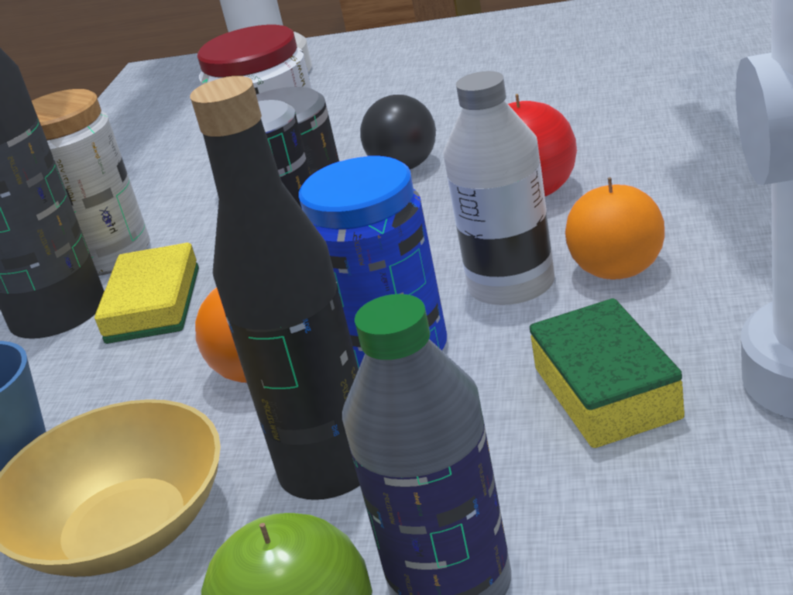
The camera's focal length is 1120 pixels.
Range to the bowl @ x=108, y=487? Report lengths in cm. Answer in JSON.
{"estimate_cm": 65.3}
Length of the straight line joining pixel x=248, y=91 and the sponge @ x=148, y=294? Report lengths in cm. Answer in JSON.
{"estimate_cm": 31.9}
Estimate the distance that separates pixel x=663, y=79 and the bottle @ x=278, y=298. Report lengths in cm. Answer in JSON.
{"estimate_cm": 58.5}
